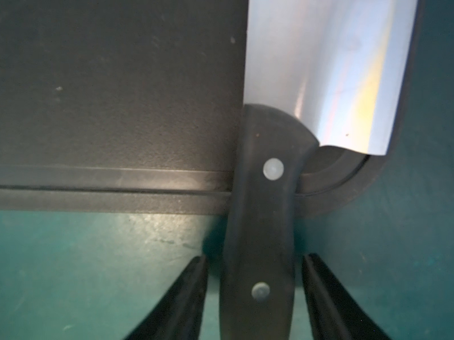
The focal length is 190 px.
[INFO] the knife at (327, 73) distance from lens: 7.6cm
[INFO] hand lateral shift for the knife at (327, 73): Right by 3.0cm
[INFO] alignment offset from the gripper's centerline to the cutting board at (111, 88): Left by 6.1cm, up by 7.9cm
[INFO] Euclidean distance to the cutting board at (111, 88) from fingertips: 10.3cm
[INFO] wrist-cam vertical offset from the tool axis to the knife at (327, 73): Up by 8.5cm
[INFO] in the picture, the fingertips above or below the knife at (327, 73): Below
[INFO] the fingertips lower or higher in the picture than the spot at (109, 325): Higher
